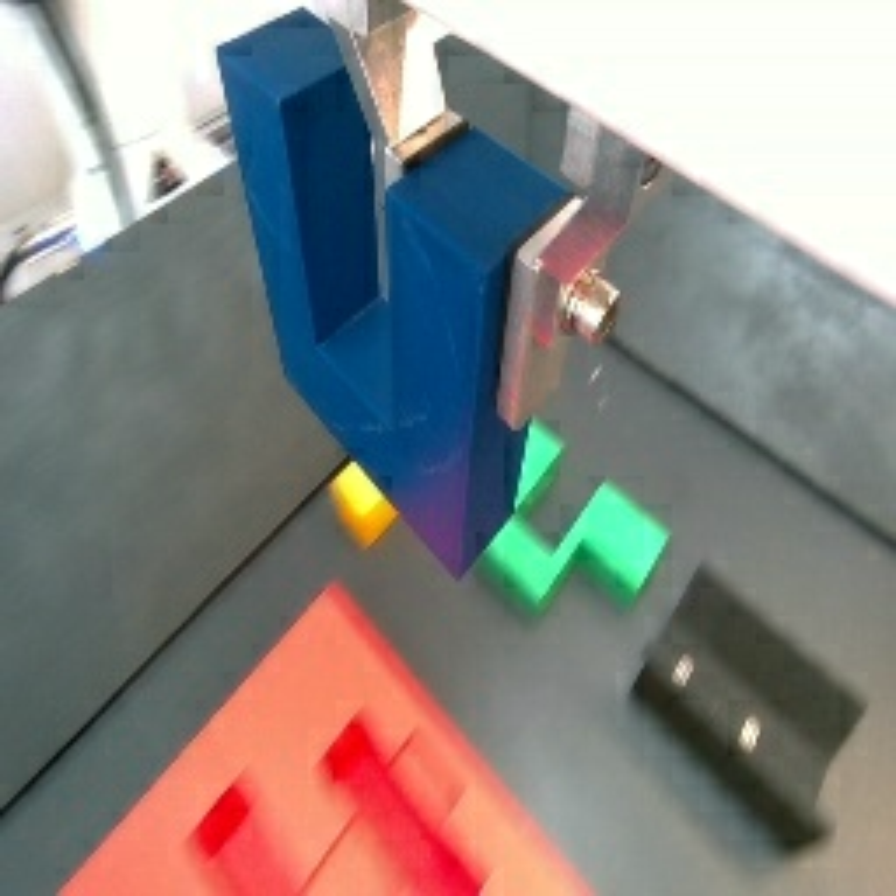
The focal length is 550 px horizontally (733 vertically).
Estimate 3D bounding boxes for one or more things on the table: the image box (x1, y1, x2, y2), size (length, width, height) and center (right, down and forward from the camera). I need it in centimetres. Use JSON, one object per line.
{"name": "black metal bracket", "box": [634, 570, 864, 847], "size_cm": [11.7, 9.2, 4.9], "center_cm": [20.1, 12.9, 37.3]}

